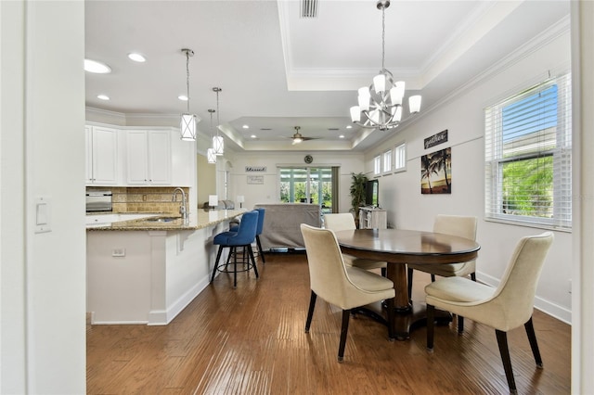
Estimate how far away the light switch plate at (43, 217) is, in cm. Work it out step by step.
Edge pixels: (42, 197), (43, 233)
Physical span ≈ 10.9 cm
Span in the image = √((43 - 42)² + (233 - 197)²) = 36 px
Focal length ≈ 260 px
Depth = focal length · physical span / span in the image = 260 · 10.9 / 36 = 78.7 cm
